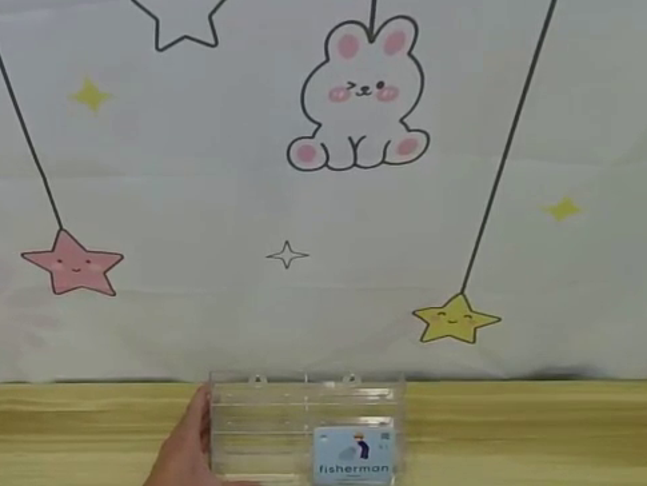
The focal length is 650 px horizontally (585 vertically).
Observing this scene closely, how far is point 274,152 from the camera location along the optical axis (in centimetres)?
57.6

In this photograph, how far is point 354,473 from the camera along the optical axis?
661 millimetres

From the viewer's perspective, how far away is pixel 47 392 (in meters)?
0.729

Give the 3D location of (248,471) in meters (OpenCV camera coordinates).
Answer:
(-0.077, 0.270, 0.670)

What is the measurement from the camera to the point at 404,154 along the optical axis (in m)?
0.596

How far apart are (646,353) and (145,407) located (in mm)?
565

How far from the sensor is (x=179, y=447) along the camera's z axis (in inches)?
24.45

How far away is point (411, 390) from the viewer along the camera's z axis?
79.4cm

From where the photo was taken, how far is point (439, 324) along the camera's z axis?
0.750m

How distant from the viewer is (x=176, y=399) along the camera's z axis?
0.760 meters

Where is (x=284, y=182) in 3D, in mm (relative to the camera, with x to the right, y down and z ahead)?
(-36, -59, 598)

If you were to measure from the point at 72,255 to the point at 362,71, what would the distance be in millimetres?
330

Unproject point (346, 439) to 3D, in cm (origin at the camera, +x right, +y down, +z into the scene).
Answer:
(2.4, 21.7, 64.9)

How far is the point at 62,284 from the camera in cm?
65.3
